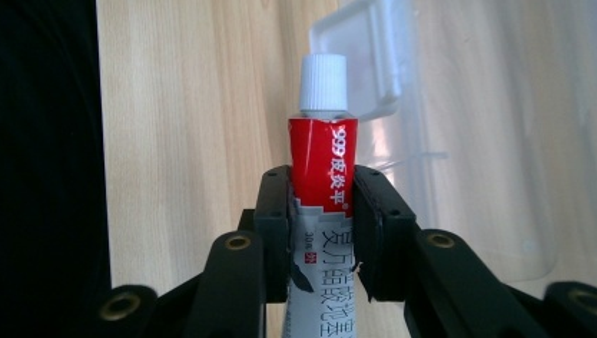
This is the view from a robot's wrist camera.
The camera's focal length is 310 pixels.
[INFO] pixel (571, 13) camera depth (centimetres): 30.0
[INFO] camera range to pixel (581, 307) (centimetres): 5.5
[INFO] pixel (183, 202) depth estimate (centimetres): 21.8
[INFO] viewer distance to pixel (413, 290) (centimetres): 7.4
